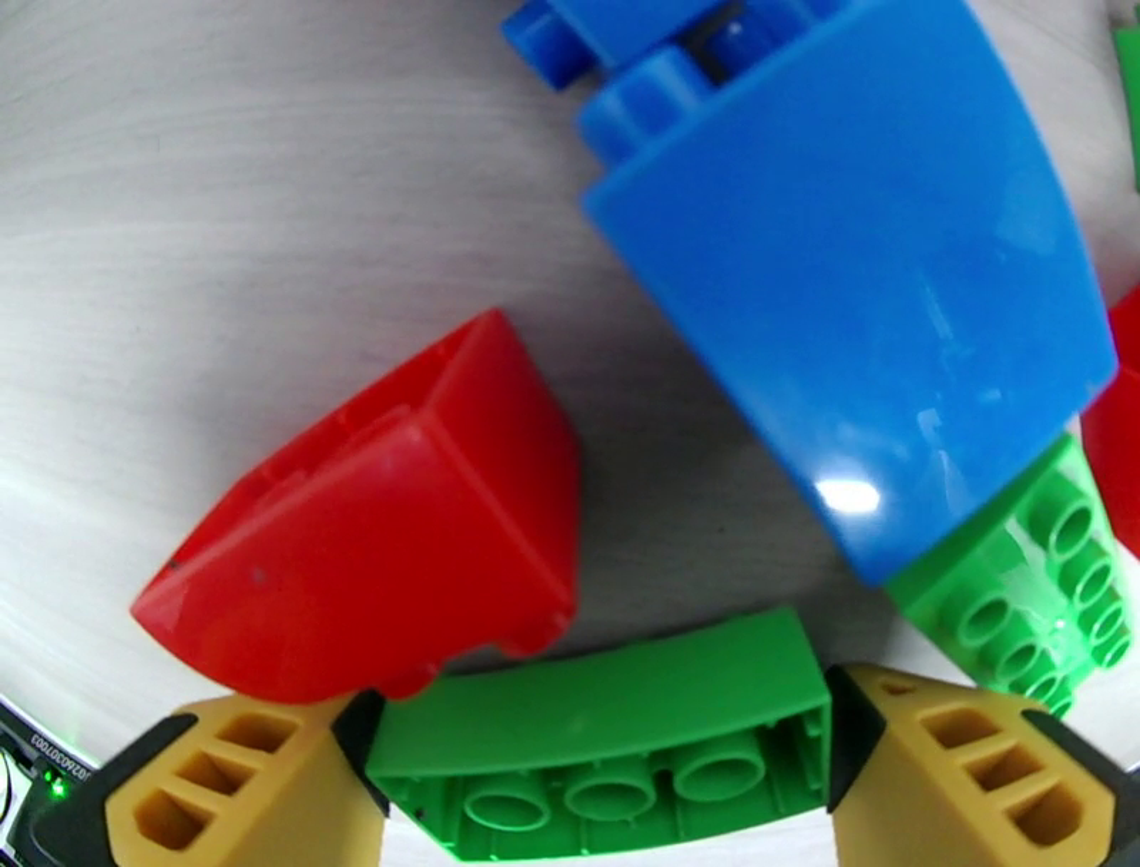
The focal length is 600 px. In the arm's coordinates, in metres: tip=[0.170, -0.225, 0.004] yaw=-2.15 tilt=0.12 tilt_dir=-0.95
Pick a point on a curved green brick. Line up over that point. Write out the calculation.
Curved green brick: at (613, 699)
Where the gripper would land: (602, 715)
Gap right in the image ≈ 0.000 m
Gap up in the image ≈ 0.016 m
Image right, in the arm's axes = (cos(yaw), sin(yaw)) = (cos(-2.15), sin(-2.15)) = (-0.547, -0.837)
Image up, in the arm's axes = (-sin(yaw), cos(yaw)) = (0.837, -0.547)
Move = gap right · image right + gap up · image up = 0.000 · (-0.547, -0.837) + 0.016 · (0.837, -0.547) = (0.013, -0.009) m
New position = tip + move = (0.170, -0.225) + (0.013, -0.009) = (0.183, -0.234) m
Length of the move = √(0.013² + (-0.009)²) = 0.016 m
Already lined up (within 0.02 m)? 0.016 < 0.02, so yes
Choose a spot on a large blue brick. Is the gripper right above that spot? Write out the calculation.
Large blue brick: at (855, 285)
Where the gripper would land: (602, 715)
Gap right in the image ≈ 0.014 m
Gap up in the image ≈ 0.072 m
Image right, in the arm's axes = (cos(yaw), sin(yaw)) = (cos(-2.15), sin(-2.15)) = (-0.547, -0.837)
Image up, in the arm's axes = (-sin(yaw), cos(yaw)) = (0.837, -0.547)
Move = gap right · image right + gap up · image up = 0.014 · (-0.547, -0.837) + 0.072 · (0.837, -0.547) = (0.053, -0.051) m
New position = tip + move = (0.170, -0.225) + (0.053, -0.051) = (0.223, -0.276) m
Length of the move = √(0.053² + (-0.051)²) = 0.074 m
Lined up (within 0.02 m)? 0.074 ≥ 0.02, so no
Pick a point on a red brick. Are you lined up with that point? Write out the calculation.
Red brick: at (384, 558)
Where the gripper would land: (602, 715)
Gap right in the image ≈ -0.020 m
Gap up in the image ≈ 0.052 m
Image right, in the arm's axes = (cos(yaw), sin(yaw)) = (cos(-2.15), sin(-2.15)) = (-0.547, -0.837)
Image up, in the arm's axes = (-sin(yaw), cos(yaw)) = (0.837, -0.547)
Move = gap right · image right + gap up · image up = -0.020 · (-0.547, -0.837) + 0.052 · (0.837, -0.547) = (0.054, -0.012) m
New position = tip + move = (0.170, -0.225) + (0.054, -0.012) = (0.224, -0.237) m
Length of the move = √(0.054² + (-0.012)²) = 0.055 m
Lined up (within 0.02 m)? 0.055 ≥ 0.02, so no
